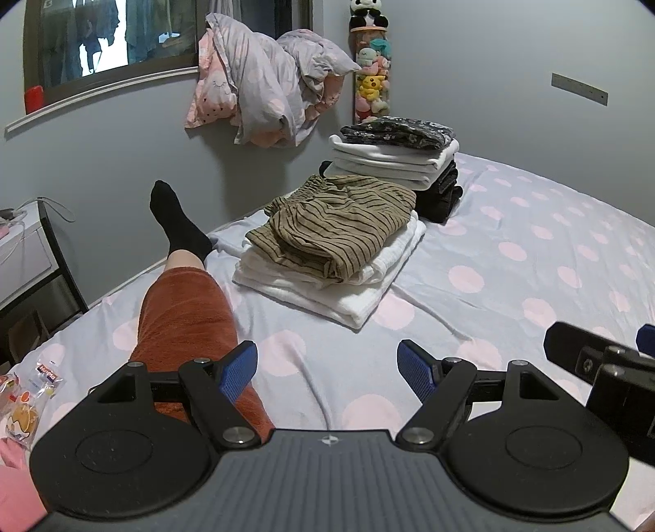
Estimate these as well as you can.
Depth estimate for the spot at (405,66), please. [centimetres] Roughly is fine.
I'd say 182 cm.
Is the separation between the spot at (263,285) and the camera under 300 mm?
no
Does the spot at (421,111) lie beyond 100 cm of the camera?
yes
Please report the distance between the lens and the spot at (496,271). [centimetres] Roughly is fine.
I'd say 53 cm.
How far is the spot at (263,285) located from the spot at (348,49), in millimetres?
Looks like 2149 mm.
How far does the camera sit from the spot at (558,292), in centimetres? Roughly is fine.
I'd estimate 48 cm.
